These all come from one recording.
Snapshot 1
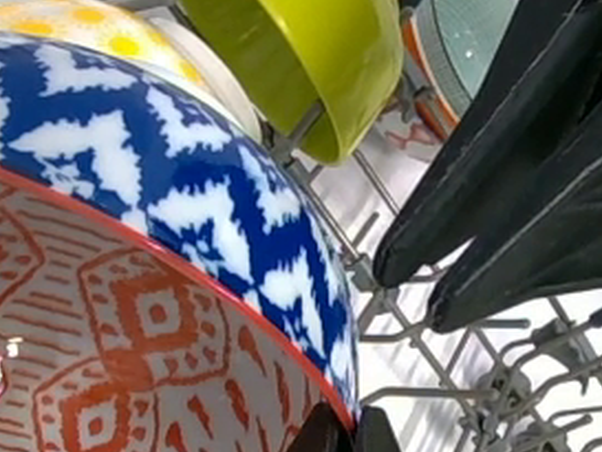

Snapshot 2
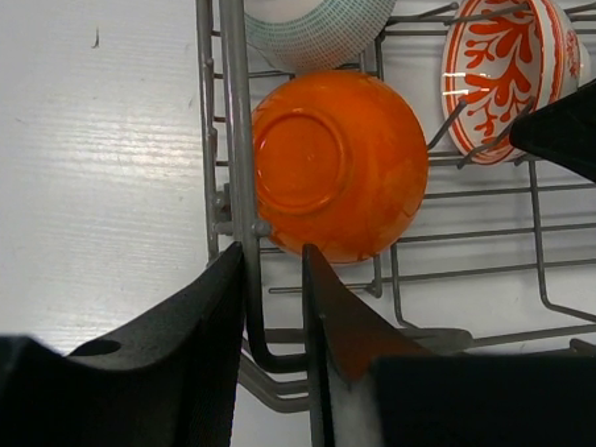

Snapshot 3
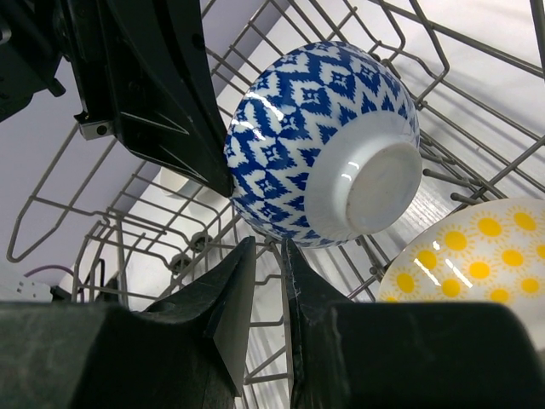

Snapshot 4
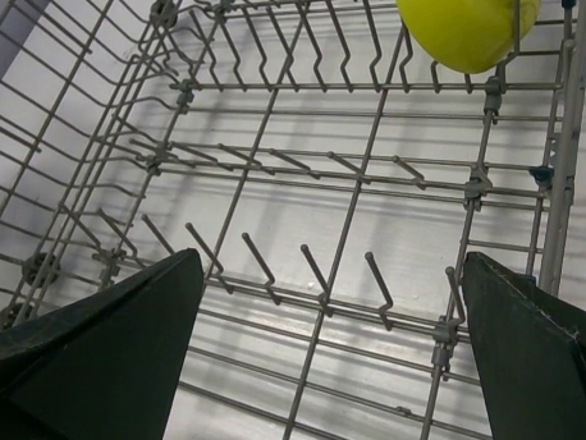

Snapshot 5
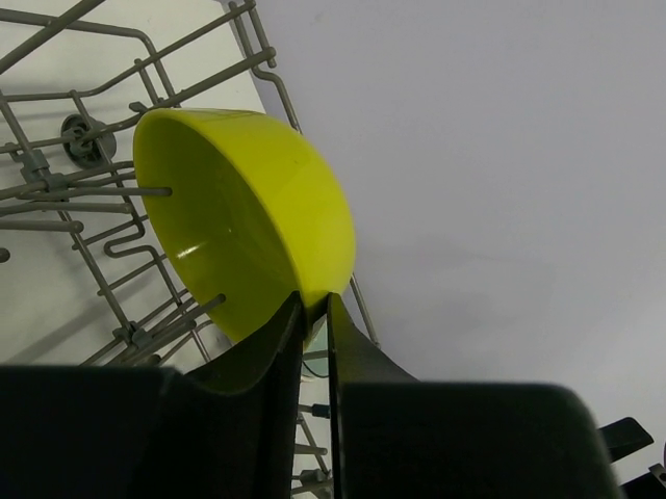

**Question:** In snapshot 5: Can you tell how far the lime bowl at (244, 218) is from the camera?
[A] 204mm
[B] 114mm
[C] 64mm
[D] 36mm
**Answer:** A

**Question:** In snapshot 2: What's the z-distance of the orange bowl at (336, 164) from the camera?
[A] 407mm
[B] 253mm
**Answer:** B

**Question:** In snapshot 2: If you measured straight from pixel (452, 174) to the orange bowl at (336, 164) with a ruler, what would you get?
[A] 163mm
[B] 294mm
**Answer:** A

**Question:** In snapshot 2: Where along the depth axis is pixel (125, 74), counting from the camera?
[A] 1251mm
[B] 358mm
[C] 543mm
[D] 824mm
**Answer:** B

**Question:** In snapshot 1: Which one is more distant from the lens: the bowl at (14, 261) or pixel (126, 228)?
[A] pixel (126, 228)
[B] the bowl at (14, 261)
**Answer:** B

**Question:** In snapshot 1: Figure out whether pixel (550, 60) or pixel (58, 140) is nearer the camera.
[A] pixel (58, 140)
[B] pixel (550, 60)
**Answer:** A

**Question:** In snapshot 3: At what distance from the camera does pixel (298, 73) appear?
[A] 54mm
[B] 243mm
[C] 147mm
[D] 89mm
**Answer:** C

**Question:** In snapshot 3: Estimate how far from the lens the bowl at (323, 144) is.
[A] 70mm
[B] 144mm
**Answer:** B

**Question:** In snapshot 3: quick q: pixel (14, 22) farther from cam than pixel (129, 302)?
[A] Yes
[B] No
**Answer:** B

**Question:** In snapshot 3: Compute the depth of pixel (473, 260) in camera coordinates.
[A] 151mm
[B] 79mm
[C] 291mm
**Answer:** A

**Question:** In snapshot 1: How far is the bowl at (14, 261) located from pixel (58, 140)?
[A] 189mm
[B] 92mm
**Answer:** B

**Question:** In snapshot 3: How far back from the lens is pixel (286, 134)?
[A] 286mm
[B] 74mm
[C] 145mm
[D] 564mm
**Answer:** C

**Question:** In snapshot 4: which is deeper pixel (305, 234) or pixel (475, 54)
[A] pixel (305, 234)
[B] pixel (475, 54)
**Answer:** A

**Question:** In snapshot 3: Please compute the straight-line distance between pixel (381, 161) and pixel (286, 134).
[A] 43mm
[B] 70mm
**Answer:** A

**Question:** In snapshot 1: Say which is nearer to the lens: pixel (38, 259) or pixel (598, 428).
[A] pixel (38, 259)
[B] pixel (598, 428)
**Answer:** A

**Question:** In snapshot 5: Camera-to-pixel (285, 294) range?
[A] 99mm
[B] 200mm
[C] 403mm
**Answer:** B

